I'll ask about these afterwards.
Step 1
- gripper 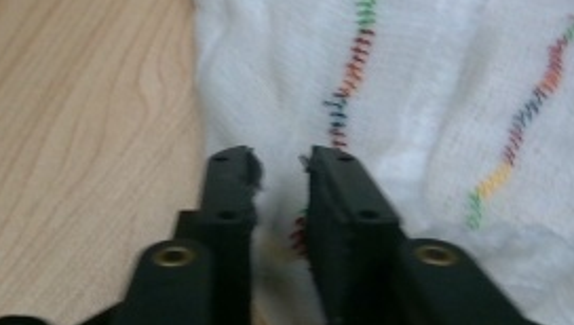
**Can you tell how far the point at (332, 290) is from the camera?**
3.4 inches

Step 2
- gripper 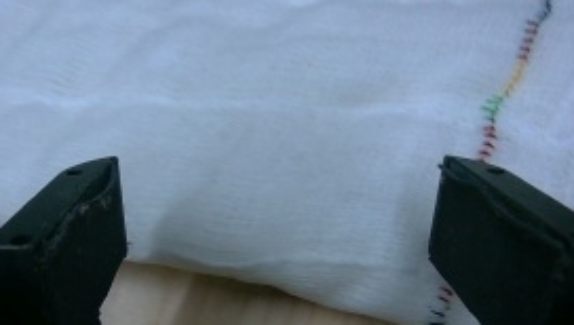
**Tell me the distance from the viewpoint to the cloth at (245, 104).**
5.2 inches

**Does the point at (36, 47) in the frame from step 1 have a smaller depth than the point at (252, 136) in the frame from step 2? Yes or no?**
no

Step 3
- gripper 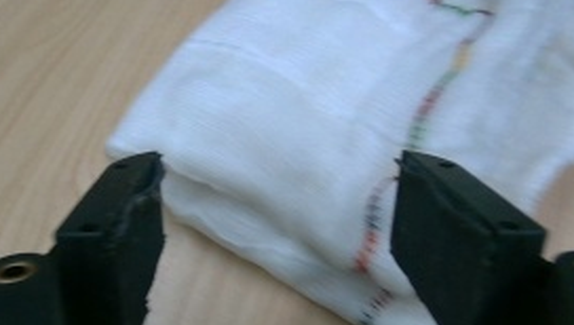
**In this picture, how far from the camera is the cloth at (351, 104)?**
6.2 inches

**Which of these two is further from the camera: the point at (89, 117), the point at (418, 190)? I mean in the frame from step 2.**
the point at (89, 117)

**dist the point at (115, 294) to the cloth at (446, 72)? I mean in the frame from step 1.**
4.3 inches

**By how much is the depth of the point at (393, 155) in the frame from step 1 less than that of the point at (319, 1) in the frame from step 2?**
1.5 inches

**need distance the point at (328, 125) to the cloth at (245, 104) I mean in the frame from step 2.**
1.0 inches

